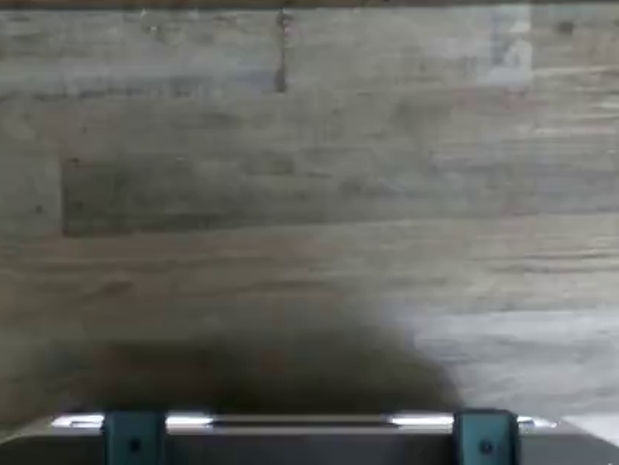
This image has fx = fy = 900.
Point (x=308, y=48) is at a depth of 968mm.
Measured from the camera, the closer of point (x=11, y=95) and point (x=553, y=425) is point (x=553, y=425).
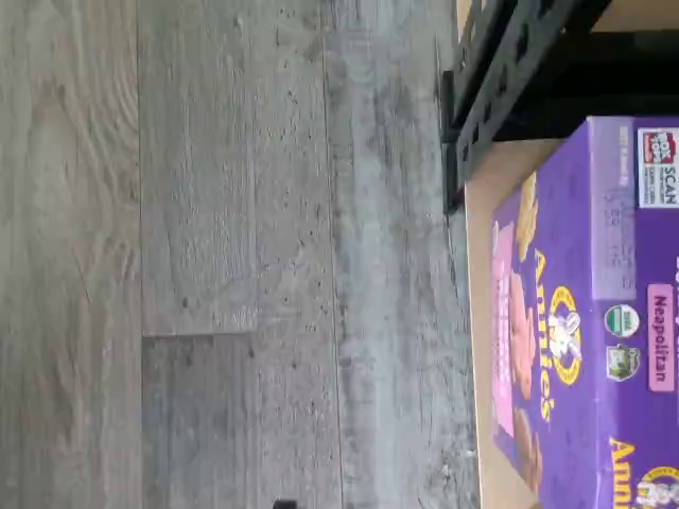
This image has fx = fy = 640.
Point (x=281, y=292) is at a depth of 474mm.
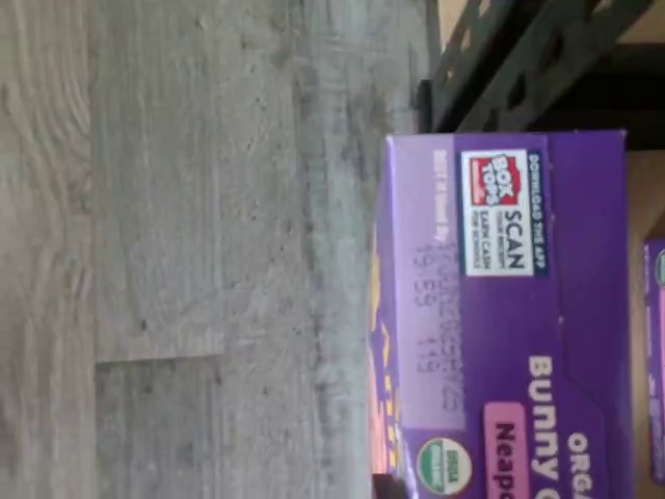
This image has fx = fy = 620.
Point (x=234, y=362) is at a depth of 425mm.
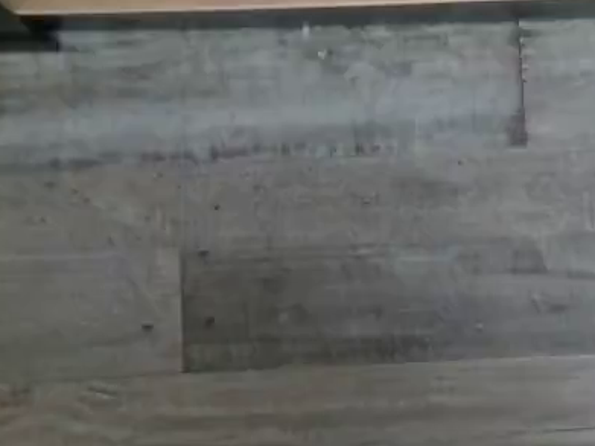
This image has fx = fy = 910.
Point (x=452, y=184) is at a depth of 625mm.
